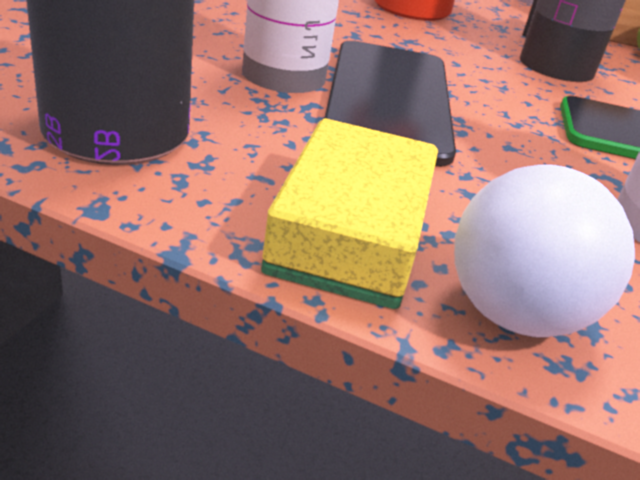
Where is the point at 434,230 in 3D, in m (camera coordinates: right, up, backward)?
(0.055, 0.005, -0.325)

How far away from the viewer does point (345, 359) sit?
264 millimetres

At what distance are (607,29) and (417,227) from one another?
32.5 centimetres

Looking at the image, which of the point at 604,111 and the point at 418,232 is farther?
the point at 604,111

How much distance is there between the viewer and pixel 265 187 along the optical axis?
33.4 cm

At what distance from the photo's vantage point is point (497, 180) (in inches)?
10.15

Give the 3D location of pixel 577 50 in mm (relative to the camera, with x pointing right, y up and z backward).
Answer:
(190, 140, -503)

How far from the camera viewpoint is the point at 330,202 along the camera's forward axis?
272 mm

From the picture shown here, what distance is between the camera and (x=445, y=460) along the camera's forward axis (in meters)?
1.295

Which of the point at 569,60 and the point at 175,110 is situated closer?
the point at 175,110

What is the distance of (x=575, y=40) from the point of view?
49.9 centimetres

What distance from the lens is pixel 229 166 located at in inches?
13.57

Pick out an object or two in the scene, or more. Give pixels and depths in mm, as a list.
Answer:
- phone (393,95): 427 mm

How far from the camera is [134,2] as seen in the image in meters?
0.284

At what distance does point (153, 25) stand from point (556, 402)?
22.3cm

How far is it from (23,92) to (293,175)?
18.6 centimetres

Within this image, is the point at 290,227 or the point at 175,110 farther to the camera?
the point at 175,110

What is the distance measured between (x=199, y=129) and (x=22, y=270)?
3.640ft
